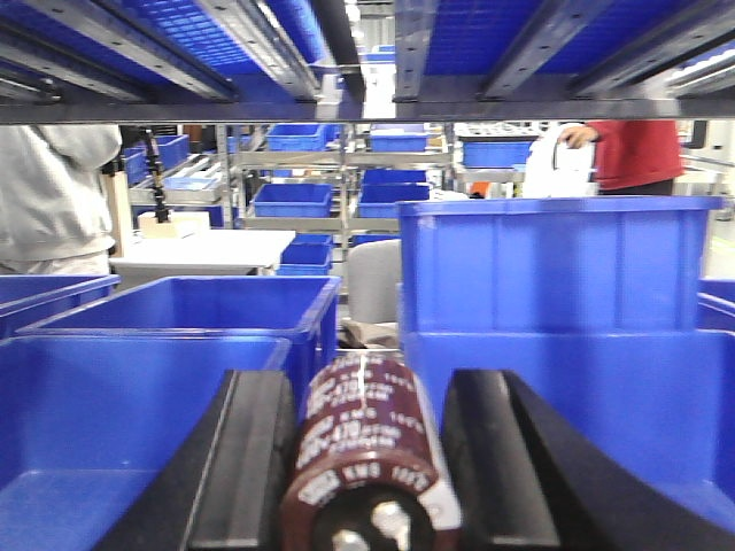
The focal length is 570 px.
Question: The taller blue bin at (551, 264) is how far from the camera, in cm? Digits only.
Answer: 62.1

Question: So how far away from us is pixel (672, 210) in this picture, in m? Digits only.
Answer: 0.610

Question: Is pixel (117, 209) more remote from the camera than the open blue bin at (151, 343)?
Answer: Yes.

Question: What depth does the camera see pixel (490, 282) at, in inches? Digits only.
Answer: 24.8

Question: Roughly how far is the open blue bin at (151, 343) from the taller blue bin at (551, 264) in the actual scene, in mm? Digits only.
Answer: 447

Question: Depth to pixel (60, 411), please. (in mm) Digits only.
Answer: 633

